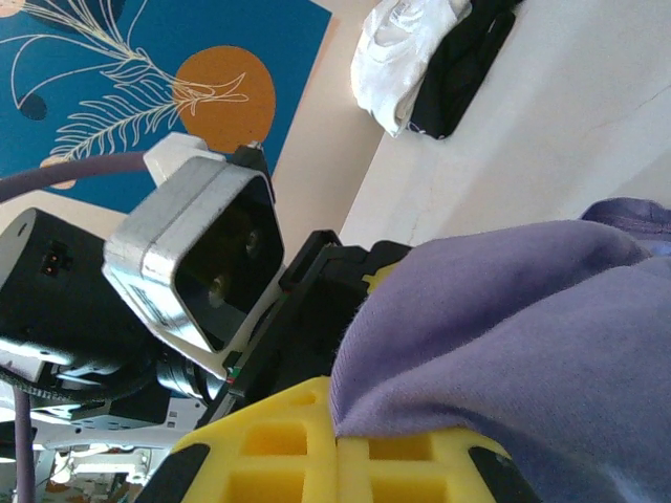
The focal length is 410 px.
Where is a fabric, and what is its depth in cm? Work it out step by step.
Pixel: (462, 60)
Edges: (437, 50), (484, 76)
Apparent size = √((484 - 437)² + (76 - 50)²) = 54 px
Physical size ≈ 6.2 cm
Distance from the camera = focal length · physical size / apparent size = 410 · 6.2 / 54 = 47.1 cm
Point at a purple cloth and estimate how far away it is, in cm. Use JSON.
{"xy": [504, 371], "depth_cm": 7.2}
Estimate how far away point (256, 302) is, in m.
0.14
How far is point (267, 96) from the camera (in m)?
0.66
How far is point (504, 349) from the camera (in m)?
0.08
